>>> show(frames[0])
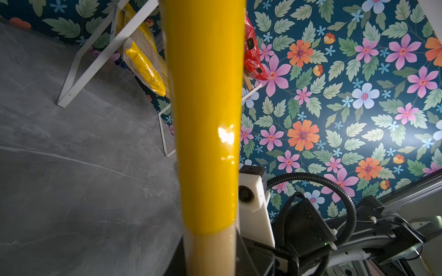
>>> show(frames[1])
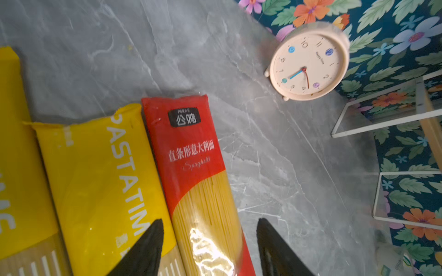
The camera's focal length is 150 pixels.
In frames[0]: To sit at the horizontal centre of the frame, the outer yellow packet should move right.
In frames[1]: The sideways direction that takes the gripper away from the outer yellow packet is right.
